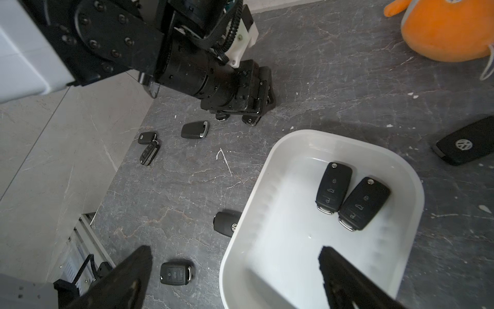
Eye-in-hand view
Move the end effector until it points at the white rounded plastic storage box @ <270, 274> — how far in each direction, sideways and vertical?
(a) right 1.9 inches, up 6.9 inches (b) left 1.9 inches, up 6.9 inches (c) left 1.9 inches, down 6.9 inches (d) right 1.9 inches, down 6.9 inches
Answer: d
So how far away from us is the black car key @ <364, 202> in this picture?
(a) 30.3 inches (b) 16.2 inches (c) 8.6 inches
Answer: c
Would moving the gripper 5 inches in its pointing direction leave it still before the white rounded plastic storage box?
(a) No (b) Yes
Answer: a
How far do I shift left or right to line up with the black car key @ <364, 202>?
(a) left 6.3 inches (b) right 6.3 inches
Answer: b
